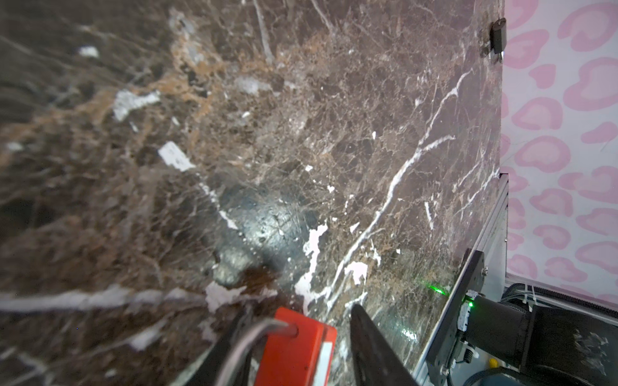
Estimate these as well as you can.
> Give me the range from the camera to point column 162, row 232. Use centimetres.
Approximately 7.6cm.
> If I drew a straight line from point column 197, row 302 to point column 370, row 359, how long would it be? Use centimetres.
The distance is about 6.8cm.
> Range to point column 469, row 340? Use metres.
0.299m from the camera.
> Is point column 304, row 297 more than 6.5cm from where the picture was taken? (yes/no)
Yes.
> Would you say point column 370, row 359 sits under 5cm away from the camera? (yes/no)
No.
